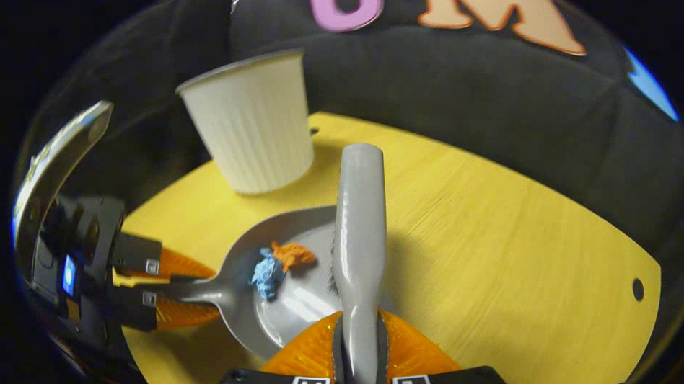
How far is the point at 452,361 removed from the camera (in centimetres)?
6.8

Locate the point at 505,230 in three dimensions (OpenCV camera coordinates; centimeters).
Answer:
(27.0, 5.7, 32.3)

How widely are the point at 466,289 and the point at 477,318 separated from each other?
4.7 cm

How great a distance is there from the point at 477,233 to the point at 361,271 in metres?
0.292

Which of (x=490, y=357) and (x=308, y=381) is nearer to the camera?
(x=308, y=381)

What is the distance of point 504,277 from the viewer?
0.835 ft

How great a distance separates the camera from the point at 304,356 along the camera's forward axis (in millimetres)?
77

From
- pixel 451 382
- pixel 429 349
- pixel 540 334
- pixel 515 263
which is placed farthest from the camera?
pixel 515 263

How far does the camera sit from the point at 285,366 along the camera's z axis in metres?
0.070

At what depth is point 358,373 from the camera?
0.079 m

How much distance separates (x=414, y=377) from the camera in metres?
0.054

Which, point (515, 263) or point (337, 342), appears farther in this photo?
point (515, 263)

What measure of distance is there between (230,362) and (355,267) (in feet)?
0.836

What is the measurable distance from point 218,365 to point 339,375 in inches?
10.41

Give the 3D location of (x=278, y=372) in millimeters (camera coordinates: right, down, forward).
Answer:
(-27, 78, 65)

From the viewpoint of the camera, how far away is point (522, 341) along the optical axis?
16.9 cm

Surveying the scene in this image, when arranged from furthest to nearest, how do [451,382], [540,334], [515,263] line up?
[515,263]
[540,334]
[451,382]

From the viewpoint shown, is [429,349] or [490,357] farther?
[490,357]

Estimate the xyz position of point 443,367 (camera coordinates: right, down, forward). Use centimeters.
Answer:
(4.2, 7.8, 6.4)

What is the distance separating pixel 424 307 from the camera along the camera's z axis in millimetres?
244

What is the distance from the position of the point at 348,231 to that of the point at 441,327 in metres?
0.207

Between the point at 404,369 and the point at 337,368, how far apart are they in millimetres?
28

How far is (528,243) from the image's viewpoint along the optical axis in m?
0.294
